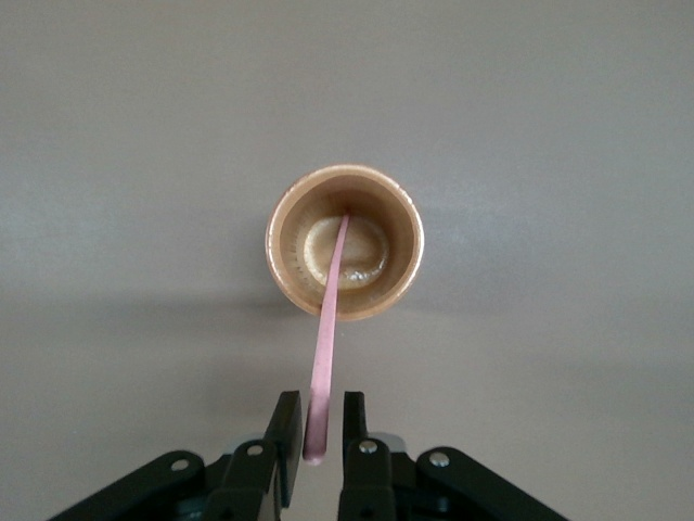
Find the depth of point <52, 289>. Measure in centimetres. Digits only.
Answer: 34.0
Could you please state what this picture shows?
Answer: The picture shows a brownish cup holding a pink utensil on a grey surface, with a black gripper positioned around the utensil's handle.
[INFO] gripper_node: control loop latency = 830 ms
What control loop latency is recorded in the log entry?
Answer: The recorded control loop latency is 830 ms.
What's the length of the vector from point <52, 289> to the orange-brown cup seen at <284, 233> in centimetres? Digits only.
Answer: 23.6
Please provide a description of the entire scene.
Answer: A round, tan-brown cup stands on a plain grey surface, viewed from above. A slender pink utensil rests in it, with its handle extending over the rim and between two black gripper fingers at the bottom of the view.
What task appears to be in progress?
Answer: Handling a utensil in a container
